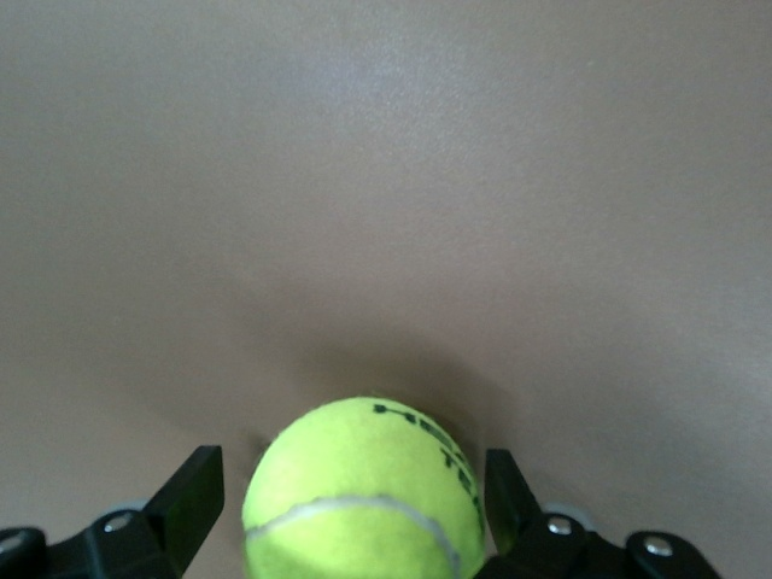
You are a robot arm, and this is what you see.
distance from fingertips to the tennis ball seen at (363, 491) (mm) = 54
